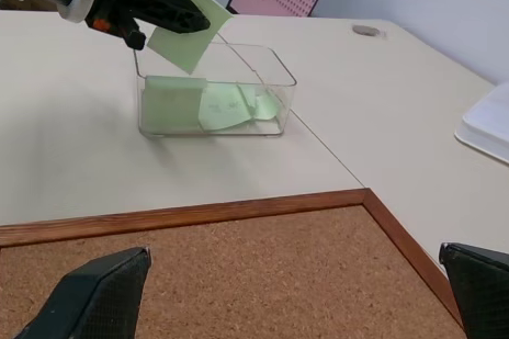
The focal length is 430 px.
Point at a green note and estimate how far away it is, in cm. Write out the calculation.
Pixel: (169, 99)
Opposite edges: (141, 102), (199, 106)
Apparent size = √((199 - 141)² + (106 - 102)²) = 58 px
Actual size ≈ 5.0 cm
Distance from the camera = focal length × actual size / apparent size = 430 × 5.0 / 58 = 37.1 cm
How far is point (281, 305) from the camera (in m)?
0.25
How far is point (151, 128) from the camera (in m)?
0.39
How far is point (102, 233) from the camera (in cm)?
27.7
